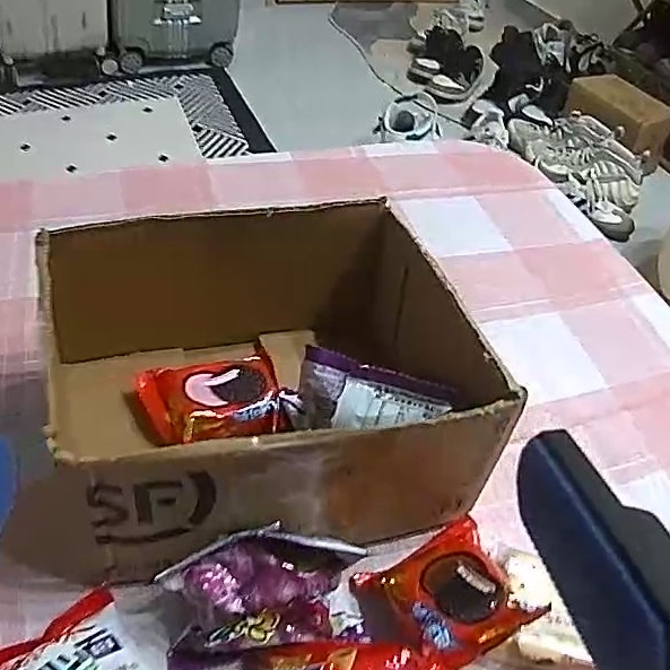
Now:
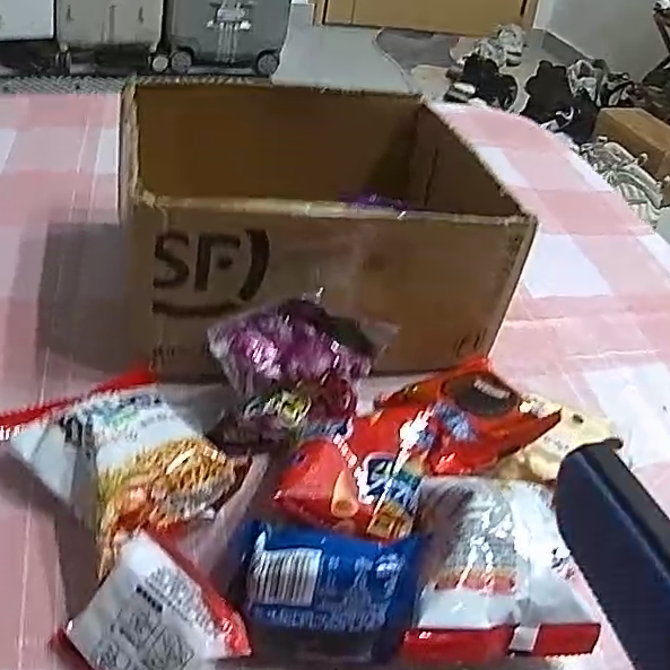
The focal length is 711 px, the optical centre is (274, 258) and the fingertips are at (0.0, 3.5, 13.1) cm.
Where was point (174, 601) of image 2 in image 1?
out of view
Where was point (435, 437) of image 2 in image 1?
[414, 661]
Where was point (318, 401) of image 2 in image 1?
[286, 618]
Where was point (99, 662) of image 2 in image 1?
out of view
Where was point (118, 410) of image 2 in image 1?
[75, 667]
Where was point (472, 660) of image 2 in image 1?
out of view
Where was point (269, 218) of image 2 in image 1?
[211, 460]
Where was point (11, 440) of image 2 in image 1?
out of view
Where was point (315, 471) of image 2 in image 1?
out of view
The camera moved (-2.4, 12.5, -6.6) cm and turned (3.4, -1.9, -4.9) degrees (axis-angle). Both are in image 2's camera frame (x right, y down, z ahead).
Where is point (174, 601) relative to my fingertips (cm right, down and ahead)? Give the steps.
Same point in image 1: out of view, so can't triangulate
Depth by eye ≈ 25.7 cm
Right of the camera ≈ -4.0 cm
Down from the camera ≈ 13.6 cm
From the fingertips = (right, down, depth) − fingertips = (-4.0, 13.6, 25.7) − (0.0, 3.5, 13.1) = (-4.0, 10.1, 12.6) cm
Between the fingers? no
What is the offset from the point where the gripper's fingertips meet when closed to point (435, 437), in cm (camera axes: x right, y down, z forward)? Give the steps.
Same point in image 1: (414, 661)
Lens distortion: too large to triangulate
Depth by eye ≈ 34.6 cm
Right of the camera ≈ 8.1 cm
Down from the camera ≈ 9.1 cm
From the fingertips = (right, down, depth) − fingertips = (8.1, 9.1, 34.6) − (0.0, 3.5, 13.1) = (8.1, 5.6, 21.5) cm
Between the fingers? no
